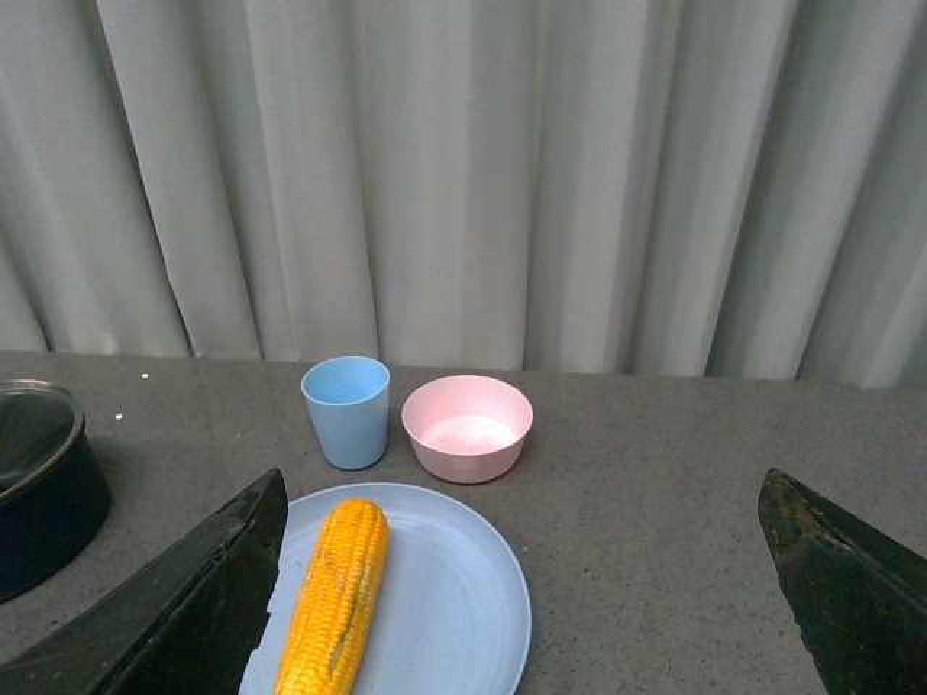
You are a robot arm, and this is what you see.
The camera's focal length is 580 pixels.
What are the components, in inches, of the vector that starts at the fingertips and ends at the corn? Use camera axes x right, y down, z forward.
-3.5, 5.5, 9.5
